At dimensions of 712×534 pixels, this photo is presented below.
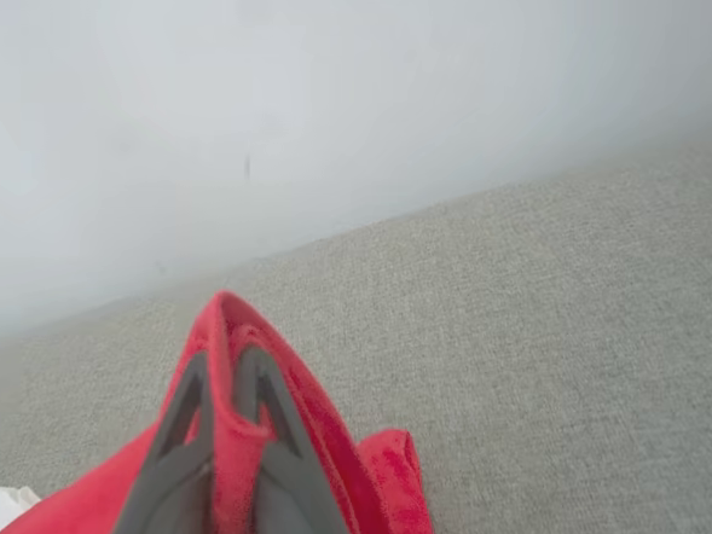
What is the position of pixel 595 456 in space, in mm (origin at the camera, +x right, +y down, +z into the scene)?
(80, 64, 205)

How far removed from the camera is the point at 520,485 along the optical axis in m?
0.203

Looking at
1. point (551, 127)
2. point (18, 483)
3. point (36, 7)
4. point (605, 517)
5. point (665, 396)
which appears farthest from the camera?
point (551, 127)

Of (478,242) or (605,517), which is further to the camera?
(478,242)

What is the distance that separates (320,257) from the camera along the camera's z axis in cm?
36.5

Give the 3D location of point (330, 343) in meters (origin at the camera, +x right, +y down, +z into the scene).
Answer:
(-0.012, 0.037, 0.287)

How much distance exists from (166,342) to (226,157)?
7.95 inches

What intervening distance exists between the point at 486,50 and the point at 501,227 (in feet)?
0.592

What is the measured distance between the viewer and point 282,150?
1.591ft

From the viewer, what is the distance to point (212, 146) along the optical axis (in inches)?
18.87

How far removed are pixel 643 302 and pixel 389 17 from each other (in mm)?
275

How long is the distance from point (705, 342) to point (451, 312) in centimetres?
9.5

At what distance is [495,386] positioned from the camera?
0.239m

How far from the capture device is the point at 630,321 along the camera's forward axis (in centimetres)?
24.9

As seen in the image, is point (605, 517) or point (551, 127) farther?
point (551, 127)

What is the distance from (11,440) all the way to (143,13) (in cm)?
30.4

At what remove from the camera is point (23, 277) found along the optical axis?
536mm

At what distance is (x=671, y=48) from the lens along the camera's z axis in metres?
0.463

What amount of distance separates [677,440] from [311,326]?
0.163 m

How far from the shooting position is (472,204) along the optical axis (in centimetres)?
36.7

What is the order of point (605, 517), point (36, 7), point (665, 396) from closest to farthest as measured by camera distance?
1. point (605, 517)
2. point (665, 396)
3. point (36, 7)

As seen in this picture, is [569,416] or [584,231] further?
[584,231]

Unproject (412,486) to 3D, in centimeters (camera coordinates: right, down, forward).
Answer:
(2.0, 7.5, 20.0)
